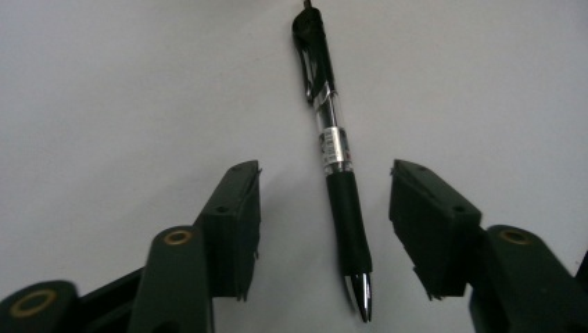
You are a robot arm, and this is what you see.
<question>depth from camera for the point at (x=364, y=210)
Round it. Say it as you would aloud.</question>
<answer>thirteen centimetres</answer>
<question>What is the direct line distance between the point at (x=364, y=210) and the point at (x=323, y=247)? Round it. Say it as you would aloud.</question>
<answer>two centimetres</answer>
<question>Depth check: which is nearer the camera, the point at (x=271, y=14) or the point at (x=45, y=249)?</question>
<answer>the point at (x=45, y=249)</answer>
